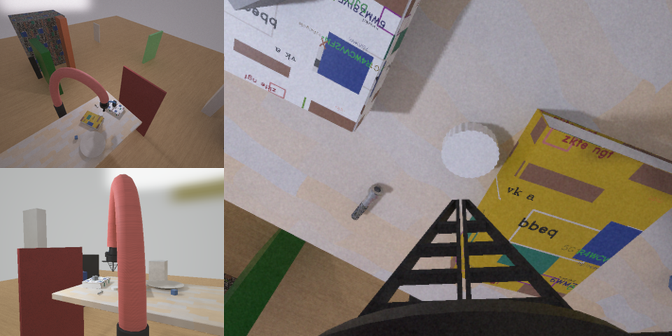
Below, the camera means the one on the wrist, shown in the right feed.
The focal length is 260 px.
From the look of it, the spot at (584, 191) is 19.0 centimetres from the camera.
Of the bolt at pixel (373, 194) and the book at pixel (312, 28), the camera is closer to the book.
The camera is separated from the spot at (541, 121) by 16.9 centimetres.
The spot at (232, 208) sits deeper in the scene than the spot at (328, 193), by 110.9 centimetres.
